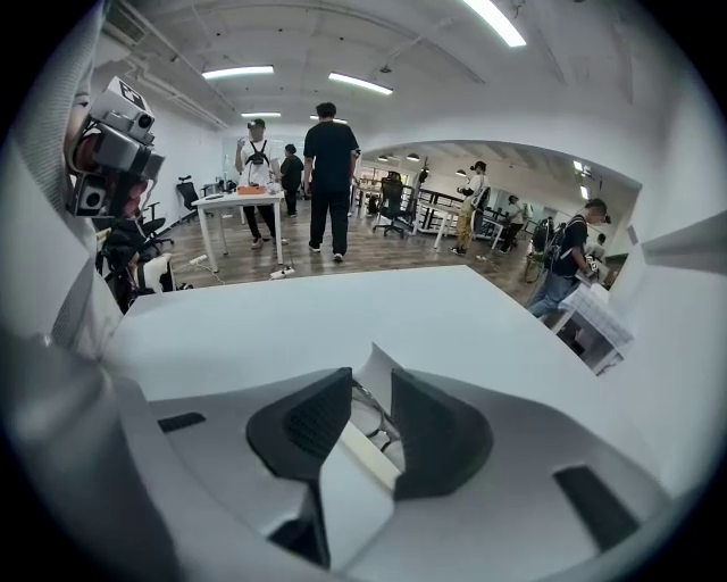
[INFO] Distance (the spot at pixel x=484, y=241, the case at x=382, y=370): 584.0 centimeters
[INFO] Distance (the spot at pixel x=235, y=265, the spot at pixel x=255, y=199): 84.6 centimeters
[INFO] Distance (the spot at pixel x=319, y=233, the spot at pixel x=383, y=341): 205.4 centimeters
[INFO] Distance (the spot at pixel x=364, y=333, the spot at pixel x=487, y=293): 42.2 centimeters
